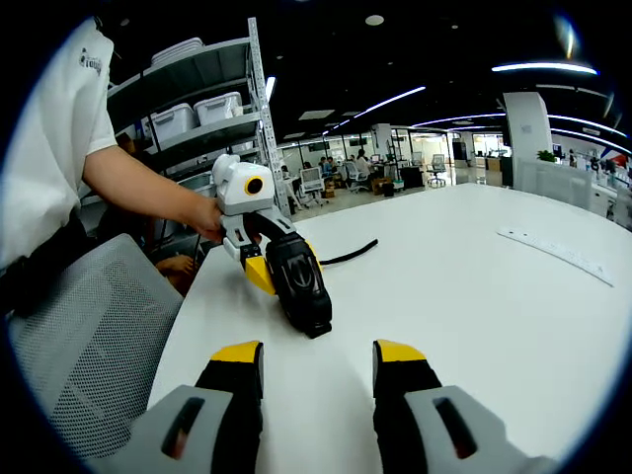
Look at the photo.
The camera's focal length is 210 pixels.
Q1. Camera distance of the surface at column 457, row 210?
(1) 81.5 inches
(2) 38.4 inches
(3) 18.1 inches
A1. 3

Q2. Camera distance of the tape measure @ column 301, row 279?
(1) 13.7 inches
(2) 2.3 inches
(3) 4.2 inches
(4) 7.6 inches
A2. 4

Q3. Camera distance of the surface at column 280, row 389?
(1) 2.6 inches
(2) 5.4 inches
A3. 2

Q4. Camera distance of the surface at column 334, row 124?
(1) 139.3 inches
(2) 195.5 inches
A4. 2

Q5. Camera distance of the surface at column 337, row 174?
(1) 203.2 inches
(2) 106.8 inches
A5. 1

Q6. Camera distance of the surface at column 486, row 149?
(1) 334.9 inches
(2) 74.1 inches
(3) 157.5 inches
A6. 3

